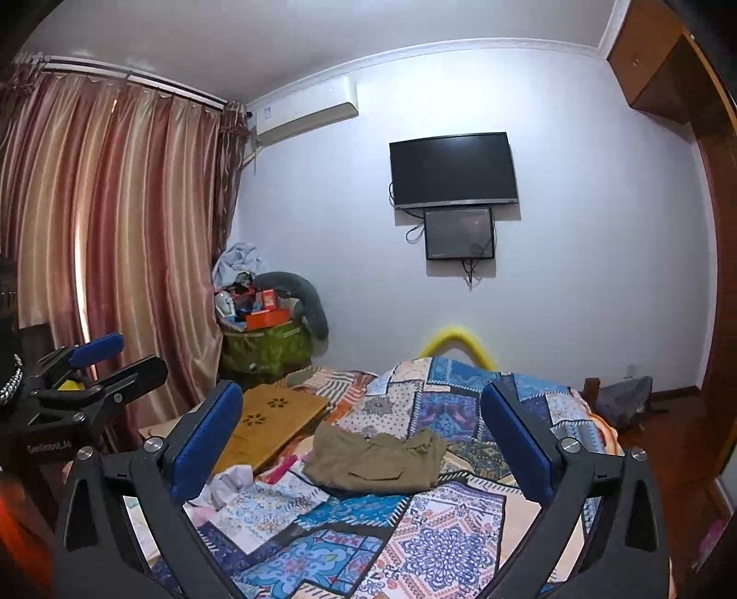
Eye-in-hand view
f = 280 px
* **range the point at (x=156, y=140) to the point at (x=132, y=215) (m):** 0.6
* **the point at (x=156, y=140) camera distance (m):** 1.3
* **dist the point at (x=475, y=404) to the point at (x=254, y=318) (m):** 1.3
